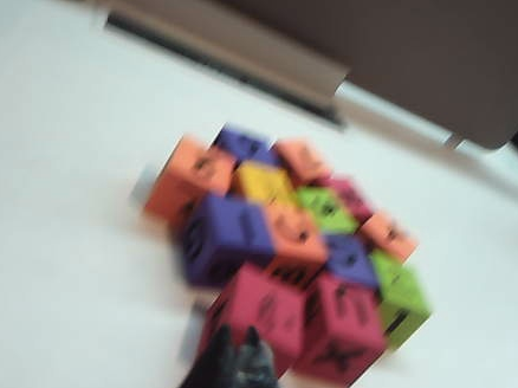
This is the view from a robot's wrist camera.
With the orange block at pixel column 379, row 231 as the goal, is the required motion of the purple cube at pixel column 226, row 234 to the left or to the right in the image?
Right.
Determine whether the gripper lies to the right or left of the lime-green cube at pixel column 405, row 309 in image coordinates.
Left.
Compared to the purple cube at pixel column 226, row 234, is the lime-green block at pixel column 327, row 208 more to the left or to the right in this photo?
Right.
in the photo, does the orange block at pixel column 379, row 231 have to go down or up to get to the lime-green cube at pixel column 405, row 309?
Down.
